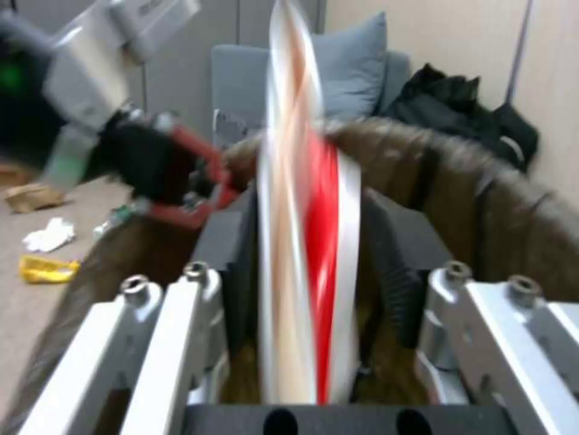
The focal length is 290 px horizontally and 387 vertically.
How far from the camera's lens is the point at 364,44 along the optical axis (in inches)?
46.84

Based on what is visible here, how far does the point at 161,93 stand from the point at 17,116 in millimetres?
1830

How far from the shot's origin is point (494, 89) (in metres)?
0.97

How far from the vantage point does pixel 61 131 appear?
13.2 cm

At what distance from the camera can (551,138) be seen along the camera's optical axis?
0.84m

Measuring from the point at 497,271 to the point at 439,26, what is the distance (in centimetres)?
121.7

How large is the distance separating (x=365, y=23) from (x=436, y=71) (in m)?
0.33

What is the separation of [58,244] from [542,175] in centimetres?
149.2

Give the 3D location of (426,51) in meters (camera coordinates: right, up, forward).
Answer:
(0.555, 0.521, 1.197)

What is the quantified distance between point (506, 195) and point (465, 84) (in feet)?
3.12

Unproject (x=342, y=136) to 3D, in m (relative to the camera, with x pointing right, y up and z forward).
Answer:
(0.035, 0.042, 0.195)

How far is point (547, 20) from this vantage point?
836mm

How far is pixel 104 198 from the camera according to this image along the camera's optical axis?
1.29m

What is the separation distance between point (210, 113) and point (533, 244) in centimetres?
190.6

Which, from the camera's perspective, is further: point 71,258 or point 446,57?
point 446,57

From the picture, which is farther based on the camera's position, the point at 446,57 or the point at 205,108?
the point at 205,108

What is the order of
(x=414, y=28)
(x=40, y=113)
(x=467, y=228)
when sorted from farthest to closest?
1. (x=414, y=28)
2. (x=467, y=228)
3. (x=40, y=113)

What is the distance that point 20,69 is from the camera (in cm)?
12.0

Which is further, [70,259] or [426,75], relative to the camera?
[426,75]

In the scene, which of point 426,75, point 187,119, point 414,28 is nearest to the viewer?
point 426,75

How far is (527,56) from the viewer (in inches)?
34.87

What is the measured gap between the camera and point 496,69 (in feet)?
3.15

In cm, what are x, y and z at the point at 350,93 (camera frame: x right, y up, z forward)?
(25.0, 39.7, 122.5)
